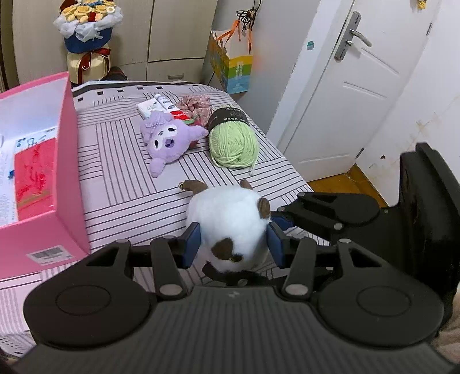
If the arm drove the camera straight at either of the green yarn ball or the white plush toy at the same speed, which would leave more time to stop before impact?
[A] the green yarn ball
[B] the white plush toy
A
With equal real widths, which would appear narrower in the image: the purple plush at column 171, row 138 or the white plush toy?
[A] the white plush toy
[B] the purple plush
B
